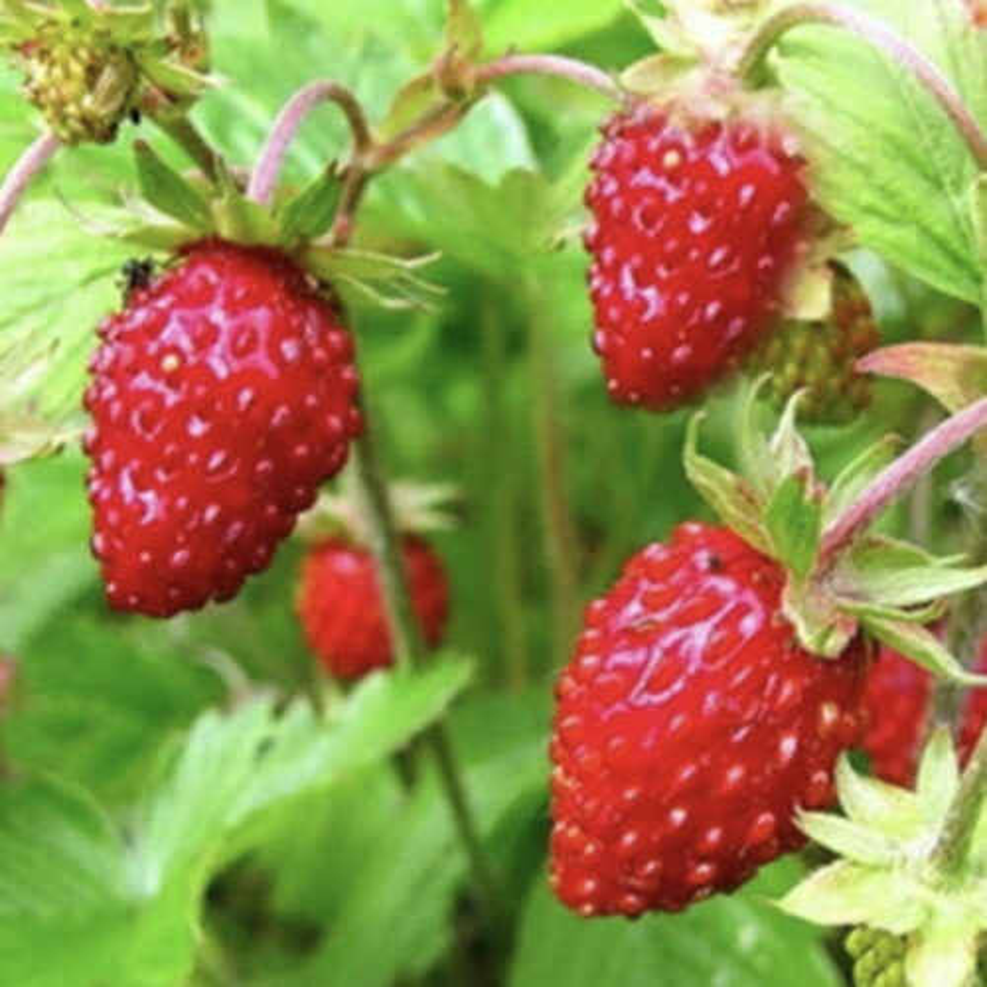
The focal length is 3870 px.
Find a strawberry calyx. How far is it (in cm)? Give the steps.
Pixel: (271, 224)
Edges: (141, 188), (437, 291)
Apparent size = sqrt((437 - 141)**2 + (291 - 188)**2) = 313 px
Real size ~ 1.6 cm
Distance from the camera = focal length * real size / apparent size = 3870 * 1.6 / 313 = 19.8 cm
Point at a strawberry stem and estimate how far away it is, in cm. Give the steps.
Pixel: (417, 650)
Edges: (366, 425), (492, 918)
Apparent size = sqrt((492 - 366)**2 + (918 - 425)**2) = 509 px
Real size ~ 3.2 cm
Distance from the camera = focal length * real size / apparent size = 3870 * 3.2 / 509 = 24.3 cm
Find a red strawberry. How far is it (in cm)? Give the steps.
Pixel: (689, 729)
Edges: (626, 914), (753, 551)
Apparent size = sqrt((753 - 626)**2 + (914 - 551)**2) = 385 px
Real size ~ 1.9 cm
Distance from the camera = focal length * real size / apparent size = 3870 * 1.9 / 385 = 19.1 cm
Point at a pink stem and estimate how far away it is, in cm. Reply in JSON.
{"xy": [551, 68], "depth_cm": 20.6}
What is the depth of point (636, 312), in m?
0.200
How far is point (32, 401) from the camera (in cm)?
21.3
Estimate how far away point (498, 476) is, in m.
0.313
